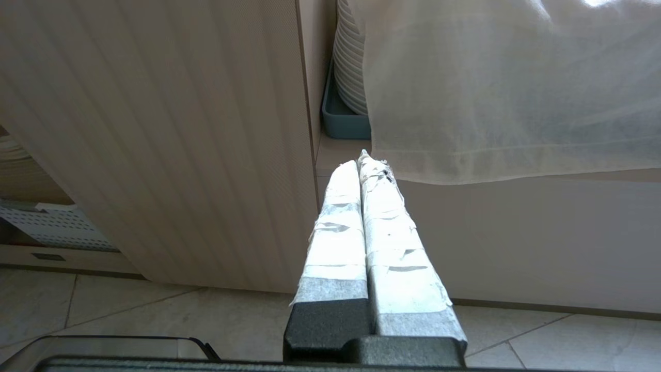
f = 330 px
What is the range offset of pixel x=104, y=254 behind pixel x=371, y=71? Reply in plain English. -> Pixel x=104, y=254 sits 32.7 cm further back.
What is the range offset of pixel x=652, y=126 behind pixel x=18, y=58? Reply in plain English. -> Pixel x=652, y=126 sits 5.9 cm further back.
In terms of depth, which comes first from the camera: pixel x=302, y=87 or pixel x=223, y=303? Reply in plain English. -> Pixel x=302, y=87 is closer to the camera.
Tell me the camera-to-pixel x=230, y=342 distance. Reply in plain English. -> 68.8 cm, roughly.
